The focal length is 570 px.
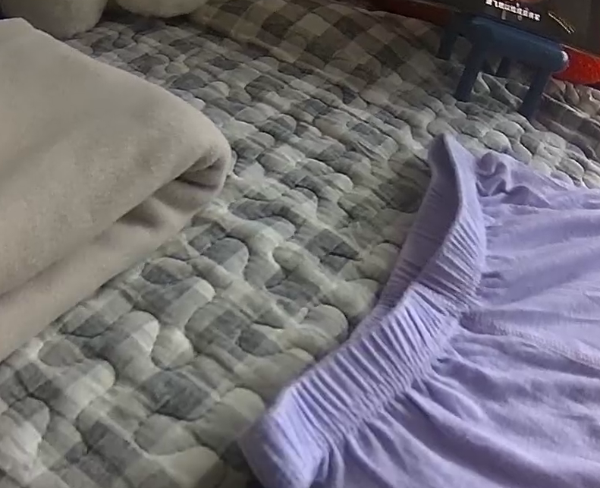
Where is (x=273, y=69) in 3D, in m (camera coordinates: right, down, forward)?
(-0.016, -0.110, 0.345)

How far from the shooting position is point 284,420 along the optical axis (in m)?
0.156

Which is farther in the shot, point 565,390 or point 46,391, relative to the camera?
point 565,390

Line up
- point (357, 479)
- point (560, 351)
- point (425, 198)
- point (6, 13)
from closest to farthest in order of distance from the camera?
point (357, 479), point (560, 351), point (425, 198), point (6, 13)

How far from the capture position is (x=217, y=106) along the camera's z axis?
0.304 meters

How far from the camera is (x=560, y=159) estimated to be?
1.122 feet

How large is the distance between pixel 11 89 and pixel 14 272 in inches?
3.42

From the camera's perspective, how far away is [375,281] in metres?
0.227

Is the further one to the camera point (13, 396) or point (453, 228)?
point (453, 228)

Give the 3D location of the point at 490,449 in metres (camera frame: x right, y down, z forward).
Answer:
(0.063, 0.065, 0.170)

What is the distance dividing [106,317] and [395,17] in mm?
340

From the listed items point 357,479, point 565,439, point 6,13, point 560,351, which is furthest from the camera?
point 6,13

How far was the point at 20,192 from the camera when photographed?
163 millimetres

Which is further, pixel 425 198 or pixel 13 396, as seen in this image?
pixel 425 198

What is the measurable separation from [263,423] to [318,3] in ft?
1.051

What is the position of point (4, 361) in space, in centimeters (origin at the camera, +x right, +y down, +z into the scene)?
(-9.9, 3.6, 16.8)

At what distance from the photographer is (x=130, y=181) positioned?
0.599ft

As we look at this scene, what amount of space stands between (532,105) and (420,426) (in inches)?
11.19

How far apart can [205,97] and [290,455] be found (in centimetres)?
22.0

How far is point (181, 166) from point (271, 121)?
0.114 m

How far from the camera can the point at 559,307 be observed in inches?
9.08

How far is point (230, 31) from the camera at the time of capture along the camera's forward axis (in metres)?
0.371

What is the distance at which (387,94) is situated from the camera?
343mm
